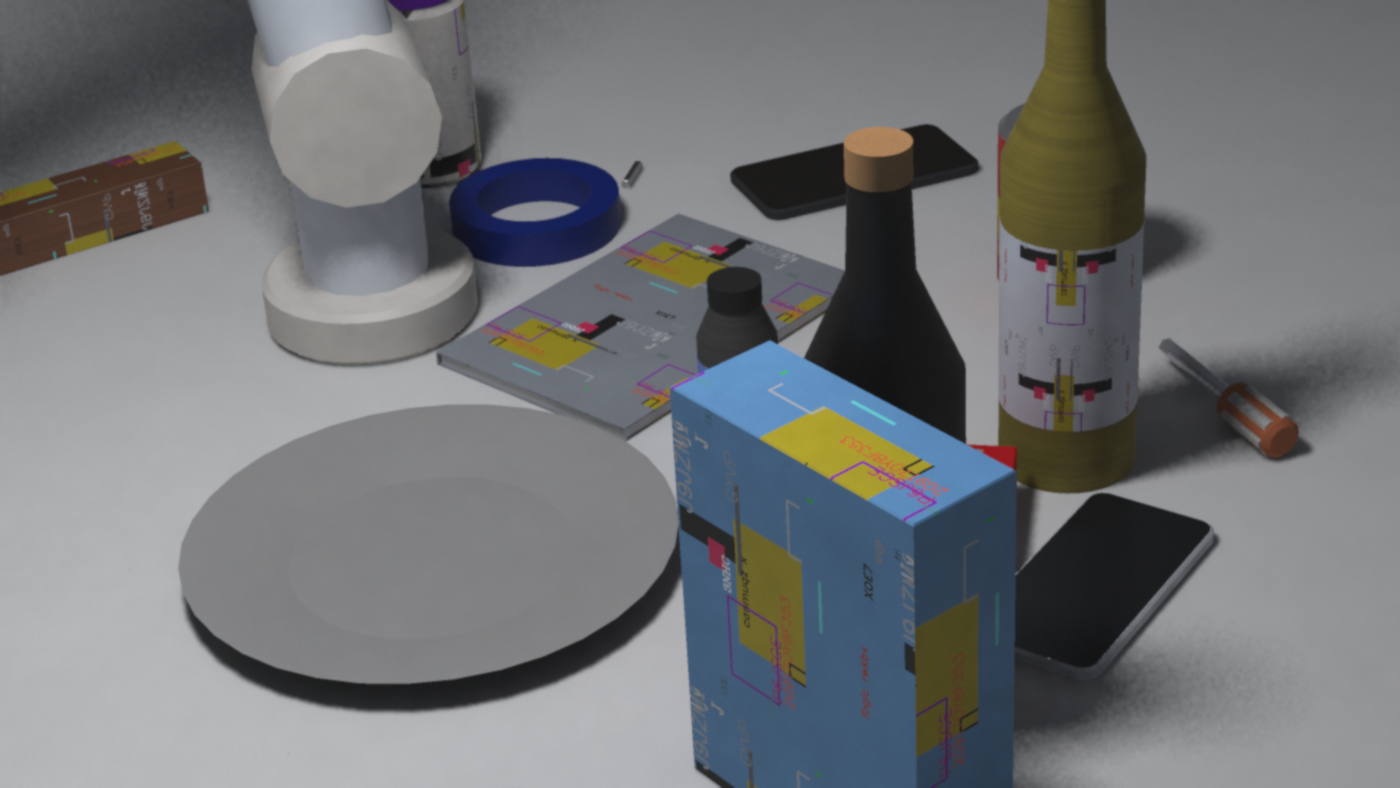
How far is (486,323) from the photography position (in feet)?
5.372

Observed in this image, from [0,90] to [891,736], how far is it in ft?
3.720

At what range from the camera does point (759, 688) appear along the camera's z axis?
1195mm

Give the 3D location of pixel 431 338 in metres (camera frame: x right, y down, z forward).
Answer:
(-0.164, -0.034, 1.623)

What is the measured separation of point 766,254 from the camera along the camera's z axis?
1.697 meters

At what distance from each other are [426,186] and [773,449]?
2.490ft

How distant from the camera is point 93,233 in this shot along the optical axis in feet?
5.803

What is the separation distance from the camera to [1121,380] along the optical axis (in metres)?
1.431

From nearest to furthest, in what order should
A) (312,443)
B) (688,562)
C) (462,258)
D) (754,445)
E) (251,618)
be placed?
1. (754,445)
2. (688,562)
3. (251,618)
4. (312,443)
5. (462,258)

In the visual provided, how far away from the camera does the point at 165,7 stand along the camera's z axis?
213.3cm

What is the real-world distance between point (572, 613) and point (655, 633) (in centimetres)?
4.4

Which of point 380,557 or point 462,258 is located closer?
point 380,557

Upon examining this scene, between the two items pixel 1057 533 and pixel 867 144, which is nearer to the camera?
pixel 867 144

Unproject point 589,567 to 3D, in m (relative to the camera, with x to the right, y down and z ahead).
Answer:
(-0.058, 0.092, 1.406)

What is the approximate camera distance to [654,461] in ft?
4.947

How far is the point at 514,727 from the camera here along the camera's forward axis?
1.304 metres

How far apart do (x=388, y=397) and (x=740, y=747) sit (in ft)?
1.449
